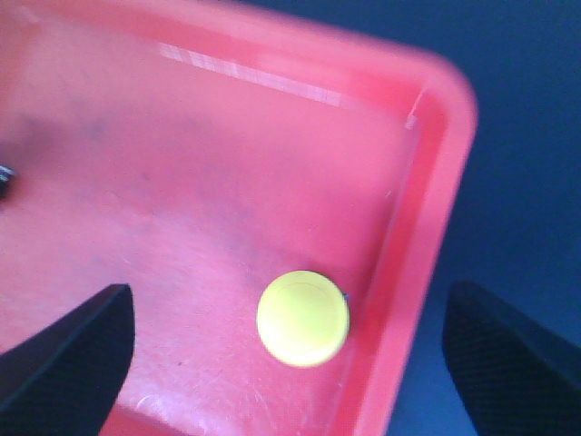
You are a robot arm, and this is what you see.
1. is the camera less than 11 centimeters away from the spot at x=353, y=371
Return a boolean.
False
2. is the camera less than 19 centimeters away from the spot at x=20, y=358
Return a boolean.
True
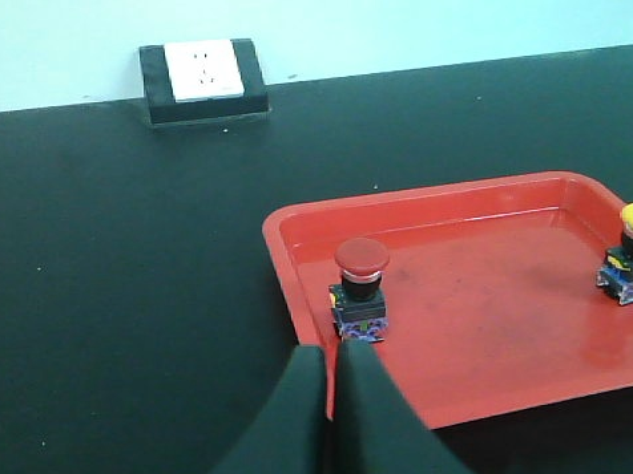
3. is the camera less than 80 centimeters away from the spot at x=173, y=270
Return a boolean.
True
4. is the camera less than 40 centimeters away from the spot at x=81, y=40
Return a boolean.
False
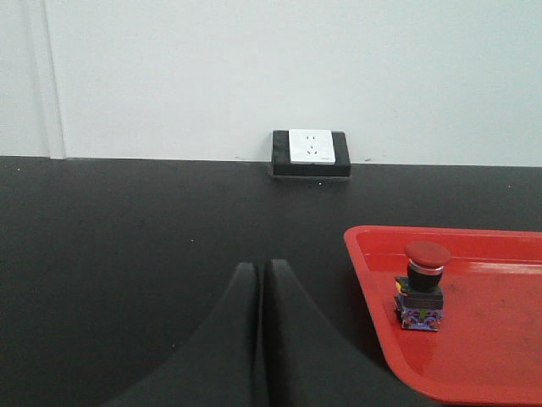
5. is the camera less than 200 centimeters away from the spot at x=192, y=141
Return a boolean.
True
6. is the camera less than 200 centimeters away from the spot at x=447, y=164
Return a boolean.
True
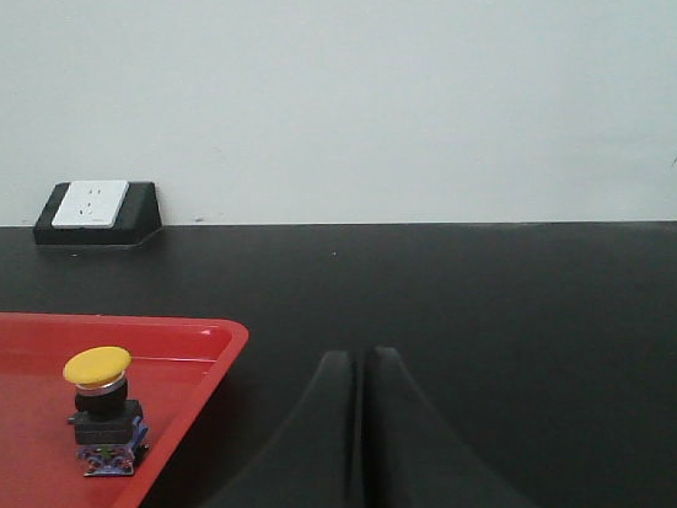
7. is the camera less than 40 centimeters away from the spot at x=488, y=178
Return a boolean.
False
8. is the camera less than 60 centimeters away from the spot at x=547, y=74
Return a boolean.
False
